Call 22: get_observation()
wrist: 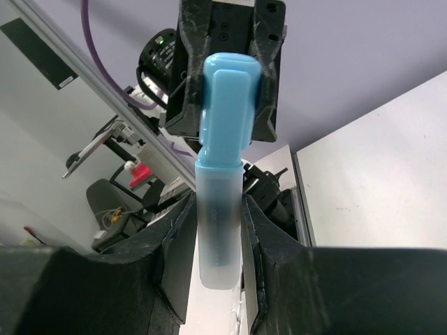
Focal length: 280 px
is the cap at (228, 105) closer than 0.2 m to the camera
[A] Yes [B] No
A
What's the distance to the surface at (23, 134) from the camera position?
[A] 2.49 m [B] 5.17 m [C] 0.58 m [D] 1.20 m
A
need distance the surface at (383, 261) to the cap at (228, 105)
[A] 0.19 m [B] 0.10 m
B
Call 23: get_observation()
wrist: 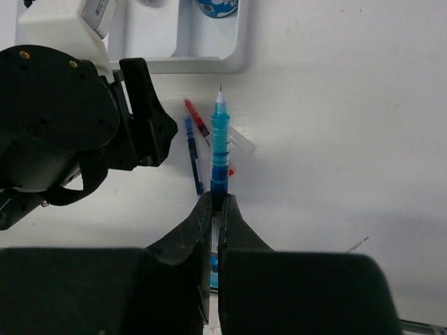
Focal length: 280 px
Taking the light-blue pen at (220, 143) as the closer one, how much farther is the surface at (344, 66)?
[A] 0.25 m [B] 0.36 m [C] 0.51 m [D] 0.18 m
D
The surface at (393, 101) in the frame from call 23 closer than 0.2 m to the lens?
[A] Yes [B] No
B
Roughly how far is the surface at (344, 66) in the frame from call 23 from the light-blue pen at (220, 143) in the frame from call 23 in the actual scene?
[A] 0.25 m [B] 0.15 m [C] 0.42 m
A
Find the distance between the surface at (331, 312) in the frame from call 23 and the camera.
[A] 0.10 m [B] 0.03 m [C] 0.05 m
B
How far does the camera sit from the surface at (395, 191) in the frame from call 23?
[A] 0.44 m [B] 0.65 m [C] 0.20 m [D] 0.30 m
D
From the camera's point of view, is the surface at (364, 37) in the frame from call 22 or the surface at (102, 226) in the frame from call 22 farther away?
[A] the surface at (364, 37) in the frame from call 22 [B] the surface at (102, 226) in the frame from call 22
B
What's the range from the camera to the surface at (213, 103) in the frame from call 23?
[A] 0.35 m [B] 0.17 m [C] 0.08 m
A
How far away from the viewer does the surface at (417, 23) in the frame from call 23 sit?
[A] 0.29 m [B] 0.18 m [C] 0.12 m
A
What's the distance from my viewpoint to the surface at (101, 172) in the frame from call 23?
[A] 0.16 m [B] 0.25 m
A
